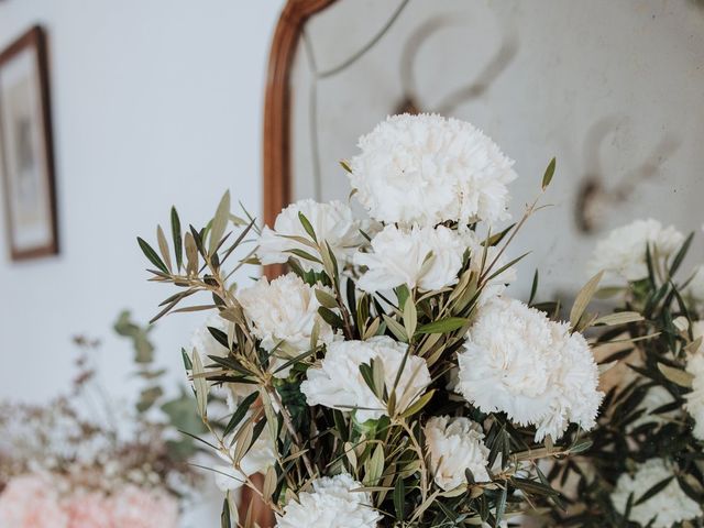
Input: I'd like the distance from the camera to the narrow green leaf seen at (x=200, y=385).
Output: roughly 55.2 cm
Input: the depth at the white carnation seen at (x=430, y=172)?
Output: roughly 52.1 cm
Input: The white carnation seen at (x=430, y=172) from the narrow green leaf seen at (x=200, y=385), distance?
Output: roughly 16.7 cm
